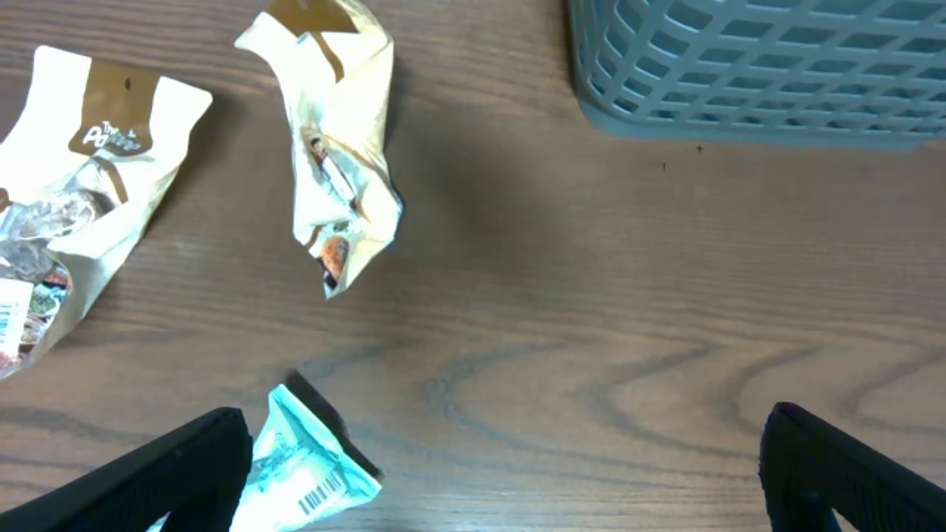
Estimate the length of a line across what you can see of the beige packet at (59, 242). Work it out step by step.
Physical size ≈ 20.2 cm
Opposite edges: (10, 373), (127, 66)
Apparent size = sqrt((127 - 10)^2 + (373 - 66)^2) = 329 px
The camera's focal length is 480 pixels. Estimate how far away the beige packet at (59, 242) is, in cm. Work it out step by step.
Depth = focal length * physical size / apparent size = 480 * 20.2 / 329 = 29.5 cm
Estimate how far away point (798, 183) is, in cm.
39.6
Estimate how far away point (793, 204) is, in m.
0.390
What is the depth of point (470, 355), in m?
0.325
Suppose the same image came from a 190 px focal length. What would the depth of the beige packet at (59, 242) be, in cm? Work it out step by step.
Depth = focal length * physical size / apparent size = 190 * 20.2 / 329 = 11.7 cm
